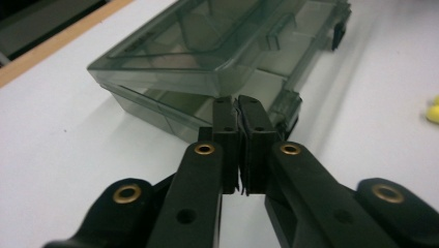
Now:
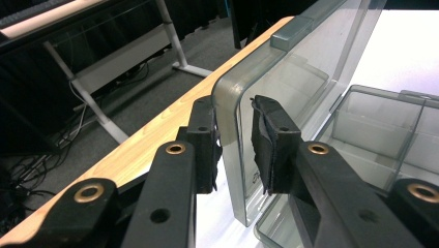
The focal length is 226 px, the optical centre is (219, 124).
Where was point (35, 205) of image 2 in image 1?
out of view
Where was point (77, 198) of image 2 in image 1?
on the gripper
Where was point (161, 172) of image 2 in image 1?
on the gripper
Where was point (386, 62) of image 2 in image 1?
out of view
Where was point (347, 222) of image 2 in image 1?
on the gripper
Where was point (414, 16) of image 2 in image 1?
out of view
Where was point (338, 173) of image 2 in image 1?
on the gripper
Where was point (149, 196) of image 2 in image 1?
on the gripper
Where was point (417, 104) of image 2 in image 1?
out of view
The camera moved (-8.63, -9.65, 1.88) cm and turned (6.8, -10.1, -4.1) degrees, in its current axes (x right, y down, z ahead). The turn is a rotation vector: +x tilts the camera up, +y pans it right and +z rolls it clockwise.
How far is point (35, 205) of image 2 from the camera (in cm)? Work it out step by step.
Match in image 1: out of view, so can't triangulate
Depth by eye ≈ 119.4 cm
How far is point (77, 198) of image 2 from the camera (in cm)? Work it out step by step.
Match in image 1: it moves with the camera, so can't triangulate
Depth by eye ≈ 5.5 cm
